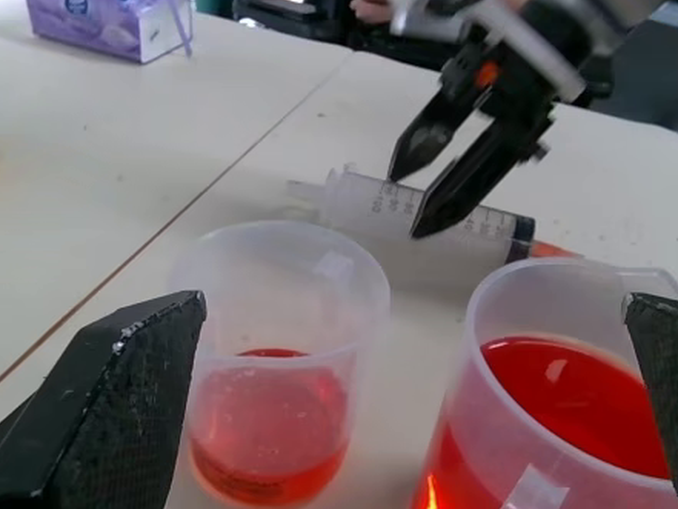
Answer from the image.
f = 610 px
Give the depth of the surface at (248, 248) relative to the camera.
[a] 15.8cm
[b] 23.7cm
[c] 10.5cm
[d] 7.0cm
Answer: [b]
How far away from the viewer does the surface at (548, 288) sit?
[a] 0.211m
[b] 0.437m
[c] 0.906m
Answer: [a]
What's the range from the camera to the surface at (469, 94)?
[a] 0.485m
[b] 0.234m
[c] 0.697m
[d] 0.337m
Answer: [d]
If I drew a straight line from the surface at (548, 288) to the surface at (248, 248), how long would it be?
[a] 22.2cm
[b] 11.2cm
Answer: [b]
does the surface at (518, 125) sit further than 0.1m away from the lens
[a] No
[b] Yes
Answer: [b]
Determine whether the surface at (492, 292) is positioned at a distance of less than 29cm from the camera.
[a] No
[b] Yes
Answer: [b]
